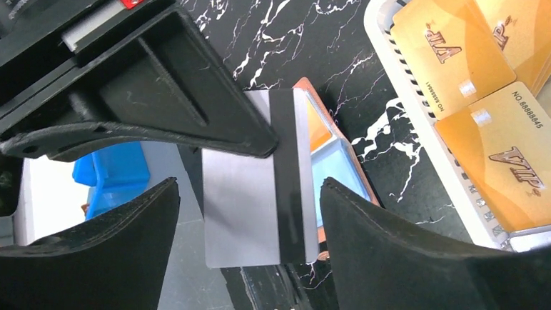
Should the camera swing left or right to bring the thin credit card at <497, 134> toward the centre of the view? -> right
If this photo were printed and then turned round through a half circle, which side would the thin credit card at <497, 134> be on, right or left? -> left
